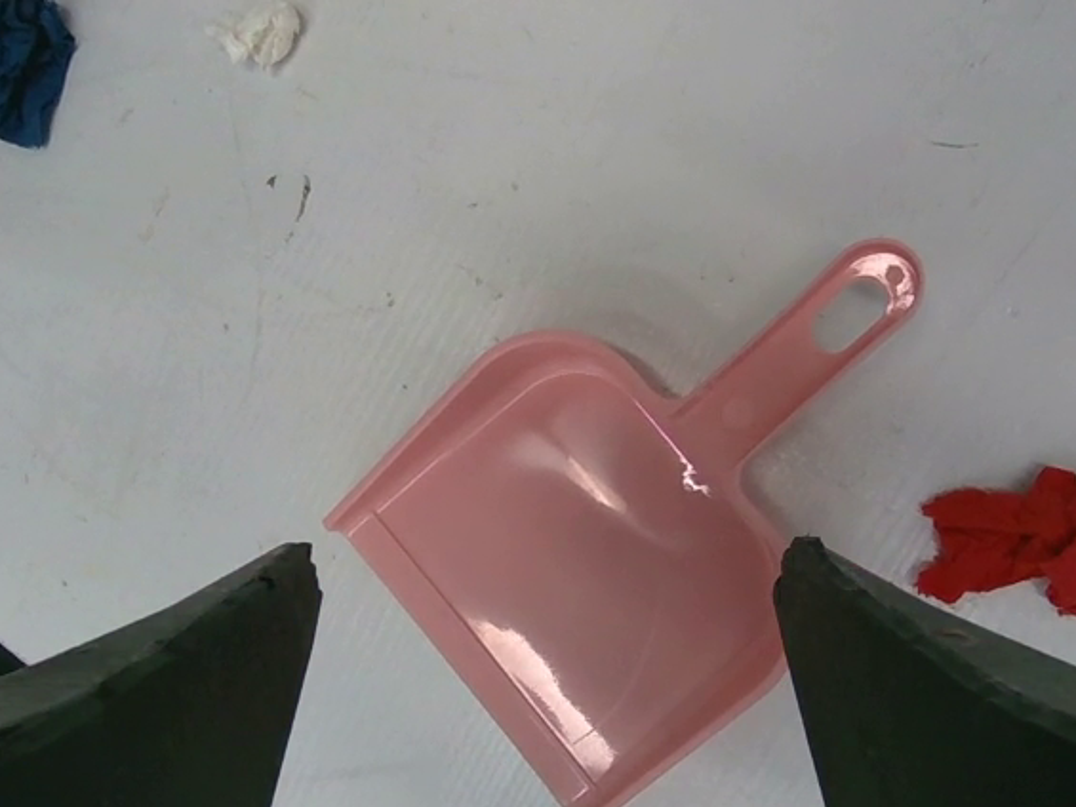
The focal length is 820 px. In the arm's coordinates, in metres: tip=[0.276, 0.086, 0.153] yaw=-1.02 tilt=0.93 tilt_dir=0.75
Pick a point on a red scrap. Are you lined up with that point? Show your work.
Red scrap: pixel (1071, 533)
Going straight down, the gripper lands at: (649, 518)
Offset right in the picture: about 0.123 m
Offset up in the picture: about -0.002 m
Picture right, in the arm's axes = (cos(yaw), sin(yaw)) = (cos(-1.02), sin(-1.02)) = (0.523, -0.852)
Picture up, in the arm's axes = (-sin(yaw), cos(yaw)) = (0.852, 0.523)
Move = offset right * picture right + offset up * picture up = 0.123 * (0.523, -0.852) + (-0.002) * (0.852, 0.523) = (0.063, -0.106) m
Goal = tip + move = (0.276, 0.086) + (0.063, -0.106) = (0.339, -0.020) m
Distance to move = sqrt(0.063^2 + (-0.106)^2) = 0.123 m
Lined up (within 0.02 m)? 0.123 >= 0.02, so no
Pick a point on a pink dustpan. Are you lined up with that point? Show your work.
Pink dustpan: pixel (555, 524)
Going straight down, the gripper lands at: (649, 518)
Offset right in the picture: about -0.033 m
Offset up in the picture: about -0.002 m
Picture right, in the arm's axes = (cos(yaw), sin(yaw)) = (cos(-1.02), sin(-1.02)) = (0.523, -0.852)
Picture up, in the arm's axes = (-sin(yaw), cos(yaw)) = (0.852, 0.523)
Move = offset right * picture right + offset up * picture up = -0.033 * (0.523, -0.852) + (-0.002) * (0.852, 0.523) = (-0.019, 0.027) m
Goal = tip + move = (0.276, 0.086) + (-0.019, 0.027) = (0.257, 0.113) m
Distance to move = sqrt((-0.019)^2 + 0.027^2) = 0.033 m
Lined up (within 0.02 m)? 0.033 >= 0.02, so no
